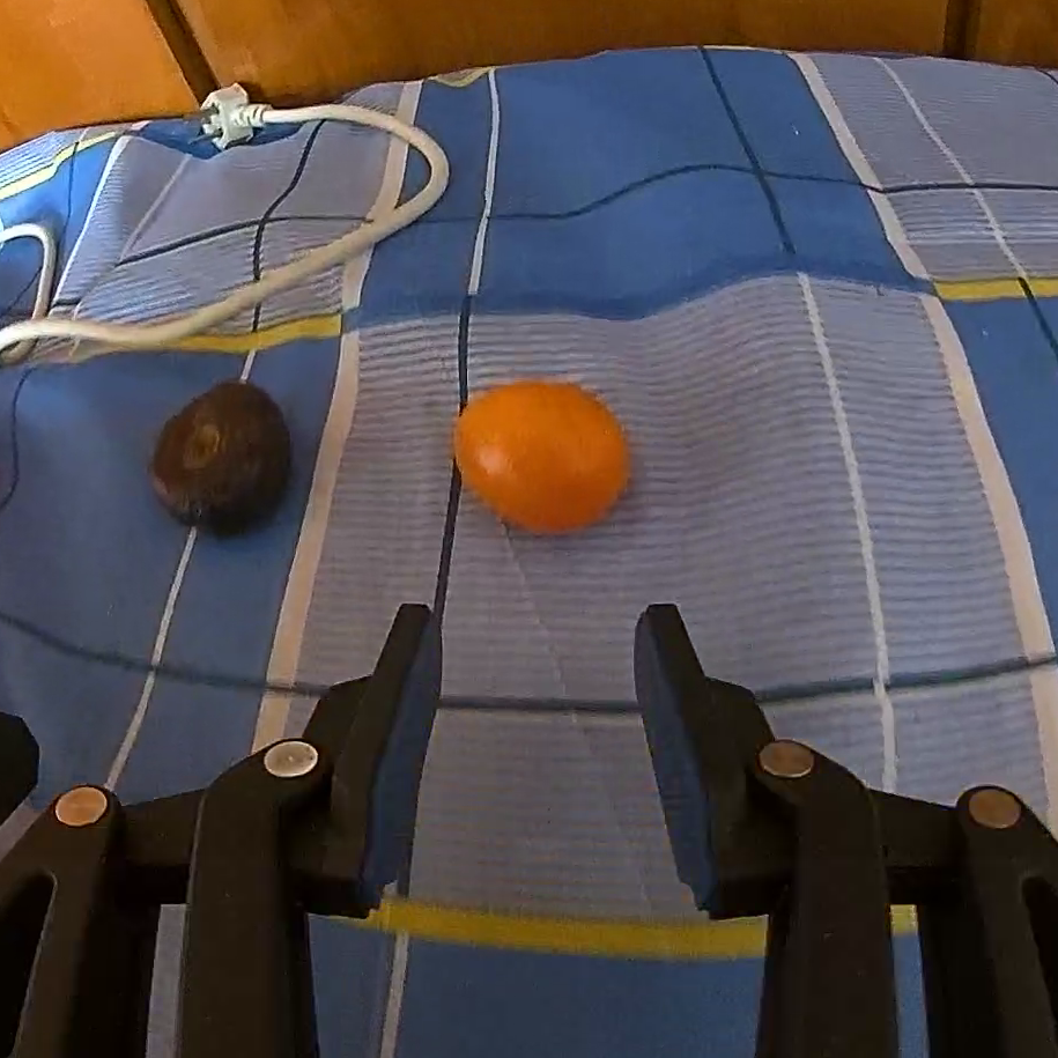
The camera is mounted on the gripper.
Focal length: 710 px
For my lab report, what is the width of the small orange at (541, 453)?
[a] 77 mm [b] 156 mm [c] 19 mm [d] 38 mm
=> d
